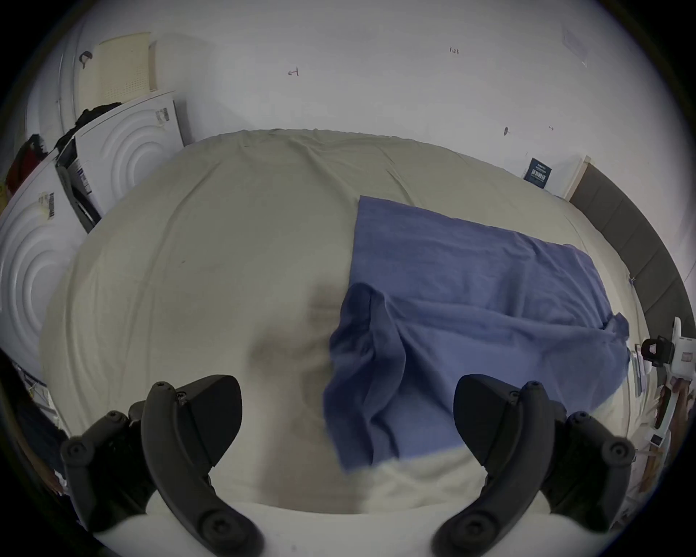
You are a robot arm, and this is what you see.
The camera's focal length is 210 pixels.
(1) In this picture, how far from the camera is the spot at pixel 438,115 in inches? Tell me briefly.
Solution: 25.7 inches, roughly.
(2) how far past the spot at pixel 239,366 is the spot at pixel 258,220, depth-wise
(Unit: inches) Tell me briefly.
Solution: Approximately 4.8 inches.
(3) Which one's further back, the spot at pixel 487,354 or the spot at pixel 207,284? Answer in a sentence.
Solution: I'd go with the spot at pixel 207,284.
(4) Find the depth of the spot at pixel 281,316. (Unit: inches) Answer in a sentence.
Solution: Its depth is about 7.9 inches.
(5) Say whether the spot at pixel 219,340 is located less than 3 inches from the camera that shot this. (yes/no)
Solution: no
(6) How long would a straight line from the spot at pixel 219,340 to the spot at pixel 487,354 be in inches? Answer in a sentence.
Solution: I'd say 10.9 inches.
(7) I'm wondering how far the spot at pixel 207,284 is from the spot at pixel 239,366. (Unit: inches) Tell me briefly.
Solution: Looks like 4.4 inches.
